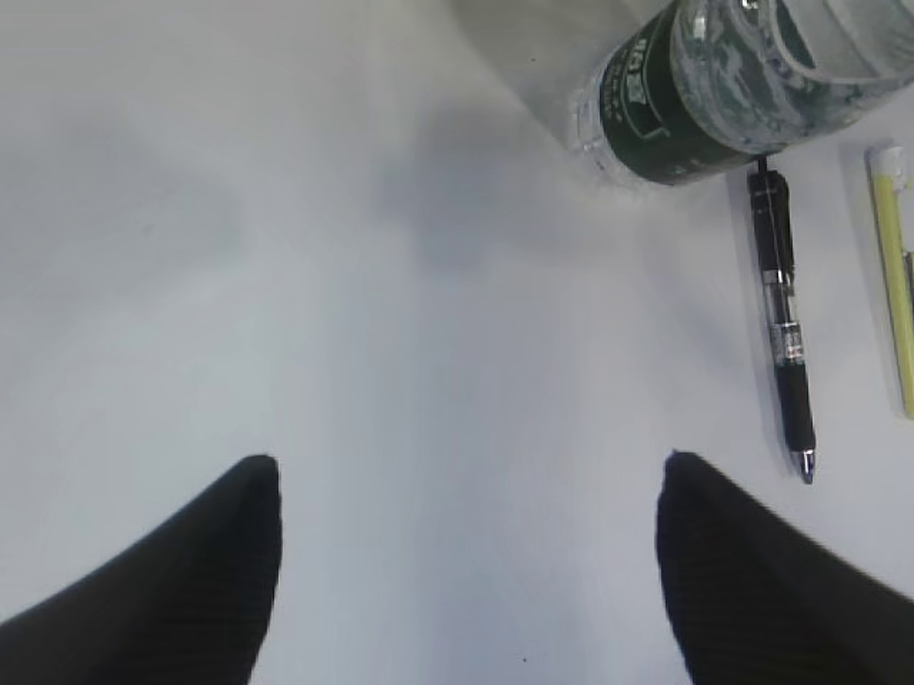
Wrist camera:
Question: is the bottle left of the jaws
Answer: Nope.

Question: is the pen near (769,191) left of the jaws
Answer: Nope.

Question: is the green label left of the jaws
Answer: Nope.

Question: remaining fingertip advance to the pen near (769,191)?
Answer: The pen near (769,191) lies ahead of the gripper tips, along the gripper axis, by 203 mm.

Question: Tell me the distance from the viewpoint to the bottle.
Answer: From the viewpoint of this photo, the bottle is 187 mm away.

Question: Before grasping, in my camera's picture, do I need to go up or down to point straight at the bottle?
Answer: Seen from the hand camera, aiming at the bottle calls for a shift up.

